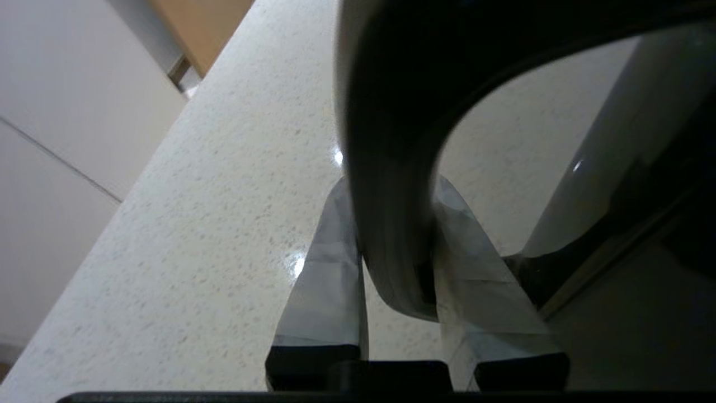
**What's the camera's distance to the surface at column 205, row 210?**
30.2 cm.

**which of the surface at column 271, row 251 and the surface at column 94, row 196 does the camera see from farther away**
The surface at column 94, row 196.

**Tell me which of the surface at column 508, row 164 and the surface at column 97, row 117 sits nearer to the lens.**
The surface at column 508, row 164.

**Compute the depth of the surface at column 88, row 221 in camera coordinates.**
111.1 cm.

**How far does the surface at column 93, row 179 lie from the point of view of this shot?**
111.0 cm.

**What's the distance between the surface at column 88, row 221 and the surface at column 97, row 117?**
31.8 cm.

